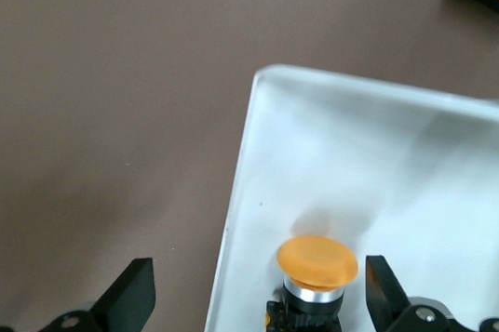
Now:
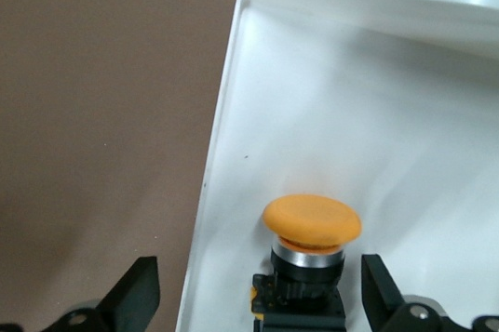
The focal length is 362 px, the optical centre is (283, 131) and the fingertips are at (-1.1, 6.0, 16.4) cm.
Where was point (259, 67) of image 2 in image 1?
[273, 130]
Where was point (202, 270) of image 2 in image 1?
[223, 296]
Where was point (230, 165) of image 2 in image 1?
[247, 210]
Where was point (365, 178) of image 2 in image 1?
[362, 222]
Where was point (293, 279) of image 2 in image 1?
[300, 310]
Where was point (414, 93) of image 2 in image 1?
[405, 150]
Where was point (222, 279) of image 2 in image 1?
[240, 304]
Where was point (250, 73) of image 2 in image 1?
[265, 136]
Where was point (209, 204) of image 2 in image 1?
[230, 243]
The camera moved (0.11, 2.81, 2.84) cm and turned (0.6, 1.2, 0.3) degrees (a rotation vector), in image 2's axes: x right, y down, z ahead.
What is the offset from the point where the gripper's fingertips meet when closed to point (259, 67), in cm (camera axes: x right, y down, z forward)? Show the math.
In image 1: (273, 130)
Lens distortion: small
Corrected for the turn = (273, 130) rotated by (-0.6, -1.2, -0.3) degrees = (265, 134)
Parallax in y = 134 - 67 = 67 px
Pixels from centre = 134 - 131 = 3 px
Depth = (focal length · move down - pixels from centre · move ahead) / parallax = (362 · 2.81 - 3 · 2.84) / 67 = (1017.22 - 8.52) / 67 = 1008.7 / 67 = 15.1 cm
Right of the camera = (x - centre x) · depth / focal length = (259 - 283) · 15.1 / 362 = -1.0 cm
Down from the camera = (y - centre y) · depth / focal length = (67 - 131) · 15.1 / 362 = -2.7 cm
Offset = (right, down, depth) - fingertips = (-1.0, -2.7, 15.1) - (-1.1, 6.0, 16.4) = (0.1, -8.7, -1.3) cm
If I closed now, would that point be between the fingertips? no
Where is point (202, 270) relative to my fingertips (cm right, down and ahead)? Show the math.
In image 1: (223, 296)
Lens distortion: small
Corrected for the turn = (223, 296) rotated by (-0.6, -1.2, -0.3) degrees = (216, 302)
Parallax in y = 302 - 270 = 32 px
Pixels from centre = 302 - 131 = 171 px
Depth = (focal length · move down - pixels from centre · move ahead) / parallax = (362 · 2.81 - 171 · 2.84) / 32 = (1017.22 - 485.64) / 32 = 531.58 / 32 = 16.6 cm
Right of the camera = (x - centre x) · depth / focal length = (202 - 283) · 16.6 / 362 = -3.7 cm
Down from the camera = (y - centre y) · depth / focal length = (270 - 131) · 16.6 / 362 = 6.4 cm
Offset = (right, down, depth) - fingertips = (-3.7, 6.4, 16.6) - (-1.1, 6.0, 16.4) = (-2.6, 0.4, 0.2) cm
If I closed now, would that point be between the fingertips? maybe
